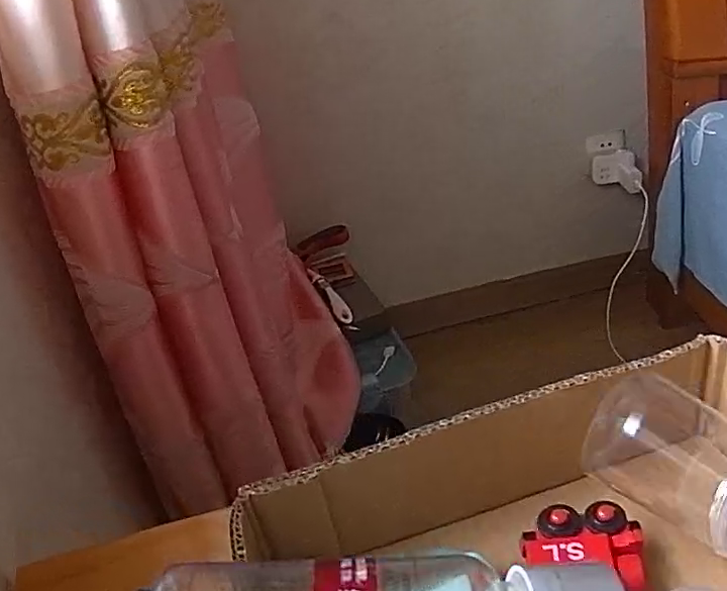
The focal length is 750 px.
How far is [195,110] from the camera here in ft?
2.177

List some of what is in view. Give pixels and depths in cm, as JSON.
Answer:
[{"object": "cardboard box", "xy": [465, 442], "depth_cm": 33.2}]

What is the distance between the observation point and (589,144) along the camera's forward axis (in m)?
1.407

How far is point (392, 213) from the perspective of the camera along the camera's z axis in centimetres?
139.2

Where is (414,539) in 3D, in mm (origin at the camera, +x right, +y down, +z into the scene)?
(24, 116, 346)

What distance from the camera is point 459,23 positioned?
125.0 cm

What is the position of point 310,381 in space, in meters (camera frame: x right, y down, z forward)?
(-0.076, 0.123, 1.079)

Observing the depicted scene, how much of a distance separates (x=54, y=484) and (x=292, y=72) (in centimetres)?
89.4

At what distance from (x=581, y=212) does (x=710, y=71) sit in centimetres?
41.5

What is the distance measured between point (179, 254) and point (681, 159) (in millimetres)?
926

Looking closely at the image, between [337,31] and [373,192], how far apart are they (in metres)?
0.303

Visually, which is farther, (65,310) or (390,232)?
(390,232)

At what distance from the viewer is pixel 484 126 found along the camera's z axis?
1350 millimetres

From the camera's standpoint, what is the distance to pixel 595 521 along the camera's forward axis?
298 mm

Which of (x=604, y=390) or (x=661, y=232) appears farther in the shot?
(x=661, y=232)

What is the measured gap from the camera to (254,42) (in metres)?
1.200

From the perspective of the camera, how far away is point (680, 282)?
4.210ft

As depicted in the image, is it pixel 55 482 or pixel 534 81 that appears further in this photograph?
pixel 534 81
